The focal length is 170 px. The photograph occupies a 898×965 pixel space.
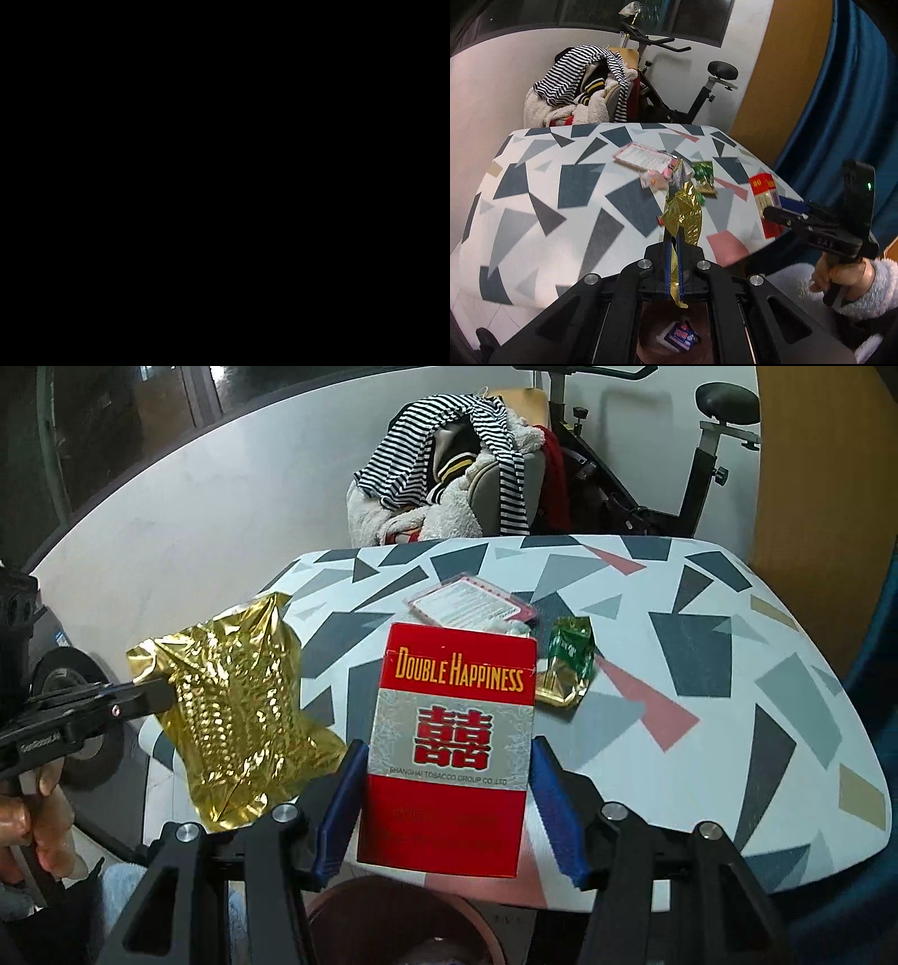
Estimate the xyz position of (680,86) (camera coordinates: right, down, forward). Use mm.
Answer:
(67, -827, 1265)

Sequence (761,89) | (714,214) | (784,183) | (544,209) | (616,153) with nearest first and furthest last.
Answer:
(544,209) → (714,214) → (616,153) → (784,183) → (761,89)

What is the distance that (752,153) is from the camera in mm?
818

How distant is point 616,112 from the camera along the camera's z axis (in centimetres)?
74.6

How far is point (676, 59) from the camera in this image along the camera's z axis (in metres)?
1.137

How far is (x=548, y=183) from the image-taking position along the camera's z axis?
316mm

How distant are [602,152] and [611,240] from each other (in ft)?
0.897

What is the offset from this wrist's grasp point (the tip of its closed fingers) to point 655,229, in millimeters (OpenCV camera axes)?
(-31, 44, 176)

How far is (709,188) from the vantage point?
0.404m

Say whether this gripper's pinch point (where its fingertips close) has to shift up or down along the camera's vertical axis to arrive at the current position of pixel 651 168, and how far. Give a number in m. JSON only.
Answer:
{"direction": "up", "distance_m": 0.079}

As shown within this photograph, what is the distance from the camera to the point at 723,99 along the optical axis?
3.950 ft

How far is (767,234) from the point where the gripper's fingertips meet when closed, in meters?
0.149

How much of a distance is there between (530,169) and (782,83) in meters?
0.983

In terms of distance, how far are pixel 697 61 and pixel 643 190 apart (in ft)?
4.144

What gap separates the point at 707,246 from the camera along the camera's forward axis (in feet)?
0.983

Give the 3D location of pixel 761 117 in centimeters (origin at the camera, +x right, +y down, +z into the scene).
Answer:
(42.3, -32.7, 69.4)

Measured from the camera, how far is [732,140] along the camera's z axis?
73.8 centimetres

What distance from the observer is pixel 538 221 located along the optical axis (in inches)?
9.64

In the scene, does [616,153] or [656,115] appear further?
[656,115]

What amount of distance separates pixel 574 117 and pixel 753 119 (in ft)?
2.797

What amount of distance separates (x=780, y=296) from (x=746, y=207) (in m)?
0.378

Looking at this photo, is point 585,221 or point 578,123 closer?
point 585,221

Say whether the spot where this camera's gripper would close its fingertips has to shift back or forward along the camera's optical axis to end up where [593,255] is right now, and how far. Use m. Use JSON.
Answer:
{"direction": "forward", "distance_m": 0.108}

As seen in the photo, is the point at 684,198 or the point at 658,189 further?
the point at 658,189

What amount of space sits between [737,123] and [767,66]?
0.335m

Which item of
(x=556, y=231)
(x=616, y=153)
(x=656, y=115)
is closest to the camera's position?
(x=556, y=231)

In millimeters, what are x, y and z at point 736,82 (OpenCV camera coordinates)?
(495, -804, 1088)
